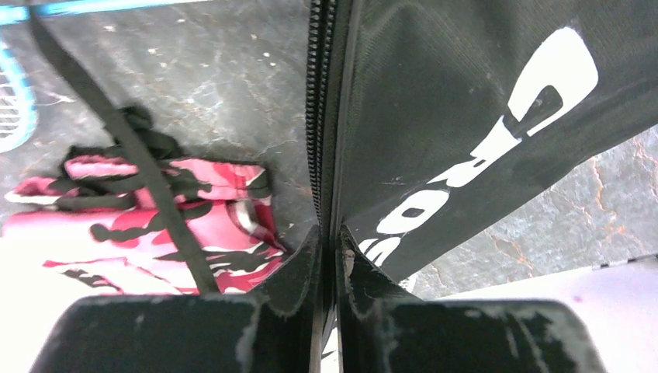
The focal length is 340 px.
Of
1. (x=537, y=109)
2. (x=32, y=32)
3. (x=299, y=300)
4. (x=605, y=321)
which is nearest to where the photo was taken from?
(x=299, y=300)

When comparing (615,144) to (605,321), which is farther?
(605,321)

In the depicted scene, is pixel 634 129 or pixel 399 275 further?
pixel 399 275

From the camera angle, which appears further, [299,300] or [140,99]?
[140,99]

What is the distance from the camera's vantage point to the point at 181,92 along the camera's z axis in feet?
0.808

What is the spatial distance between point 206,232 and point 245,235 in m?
0.034

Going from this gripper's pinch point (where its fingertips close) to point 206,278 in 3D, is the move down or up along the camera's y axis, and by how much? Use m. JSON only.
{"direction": "down", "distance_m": 0.079}

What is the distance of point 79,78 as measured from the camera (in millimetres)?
212

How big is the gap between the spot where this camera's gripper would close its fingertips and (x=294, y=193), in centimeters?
17.6

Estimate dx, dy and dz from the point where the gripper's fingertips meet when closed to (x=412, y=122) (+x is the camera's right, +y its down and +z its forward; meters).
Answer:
(0.056, -0.064, 0.085)

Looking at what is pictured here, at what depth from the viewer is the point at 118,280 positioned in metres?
0.370

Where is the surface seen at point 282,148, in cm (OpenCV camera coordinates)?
(-4.3, -3.3, 28.2)

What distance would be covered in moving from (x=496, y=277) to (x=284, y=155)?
0.319 meters

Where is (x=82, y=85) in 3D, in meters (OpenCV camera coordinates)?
(-0.163, -0.067, 0.216)

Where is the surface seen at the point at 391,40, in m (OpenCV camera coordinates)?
(0.032, -0.083, 0.188)

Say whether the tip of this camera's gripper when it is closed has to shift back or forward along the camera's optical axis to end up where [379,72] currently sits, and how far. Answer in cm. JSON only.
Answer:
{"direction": "forward", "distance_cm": 5.1}

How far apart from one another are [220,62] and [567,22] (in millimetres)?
222

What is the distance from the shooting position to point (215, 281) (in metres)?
0.373

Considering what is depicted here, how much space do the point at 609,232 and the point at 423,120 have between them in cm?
27.6

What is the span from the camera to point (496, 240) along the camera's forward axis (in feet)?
1.213

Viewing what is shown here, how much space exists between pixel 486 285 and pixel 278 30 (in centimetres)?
39.9

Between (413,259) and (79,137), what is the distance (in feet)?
1.130

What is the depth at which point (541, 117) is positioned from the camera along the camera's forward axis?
0.813ft

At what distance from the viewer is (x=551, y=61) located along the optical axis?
218 mm

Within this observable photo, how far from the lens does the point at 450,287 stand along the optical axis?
444 millimetres

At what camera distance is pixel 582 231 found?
13.91 inches

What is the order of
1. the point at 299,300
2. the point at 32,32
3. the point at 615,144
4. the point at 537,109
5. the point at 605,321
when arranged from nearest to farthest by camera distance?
1. the point at 299,300
2. the point at 32,32
3. the point at 537,109
4. the point at 615,144
5. the point at 605,321
